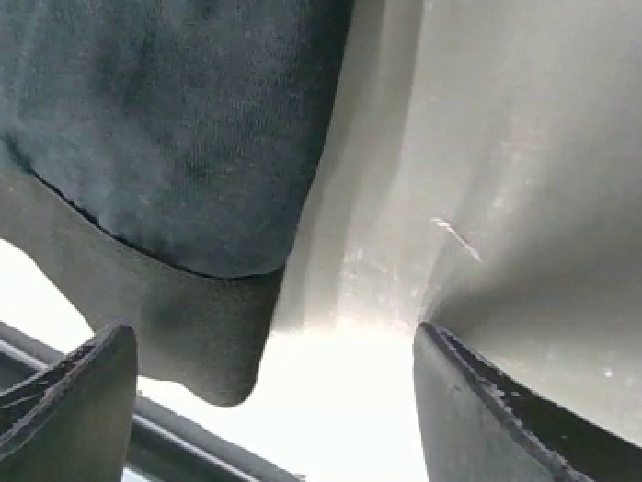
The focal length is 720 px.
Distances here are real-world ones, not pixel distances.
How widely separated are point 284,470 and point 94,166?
112mm

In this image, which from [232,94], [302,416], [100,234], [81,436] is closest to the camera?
[81,436]

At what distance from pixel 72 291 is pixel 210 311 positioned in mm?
43

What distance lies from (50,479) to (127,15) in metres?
0.081

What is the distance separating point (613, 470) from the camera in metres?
0.078

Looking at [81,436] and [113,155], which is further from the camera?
[113,155]

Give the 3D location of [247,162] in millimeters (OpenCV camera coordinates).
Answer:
(-14, -15, 134)

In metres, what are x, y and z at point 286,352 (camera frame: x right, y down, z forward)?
(-0.009, 0.027, 0.176)

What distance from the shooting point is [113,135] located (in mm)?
142

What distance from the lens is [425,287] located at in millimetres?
146

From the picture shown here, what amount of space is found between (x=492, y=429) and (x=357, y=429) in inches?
3.41

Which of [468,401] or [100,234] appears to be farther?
[100,234]

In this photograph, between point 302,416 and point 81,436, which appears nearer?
point 81,436

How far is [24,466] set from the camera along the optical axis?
83 mm

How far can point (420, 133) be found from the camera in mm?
129

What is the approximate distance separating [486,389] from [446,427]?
0.66 inches

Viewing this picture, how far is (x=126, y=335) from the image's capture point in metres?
0.135

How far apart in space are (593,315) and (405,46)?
5.8cm

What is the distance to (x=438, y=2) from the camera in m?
0.116

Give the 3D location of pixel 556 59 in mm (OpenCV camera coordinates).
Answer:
(36, -28, 112)

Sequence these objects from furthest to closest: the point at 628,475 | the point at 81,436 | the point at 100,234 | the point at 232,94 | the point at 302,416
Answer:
the point at 302,416 > the point at 100,234 > the point at 232,94 > the point at 81,436 > the point at 628,475

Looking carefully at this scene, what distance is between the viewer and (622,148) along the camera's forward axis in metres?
0.113

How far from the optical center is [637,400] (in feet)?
0.440
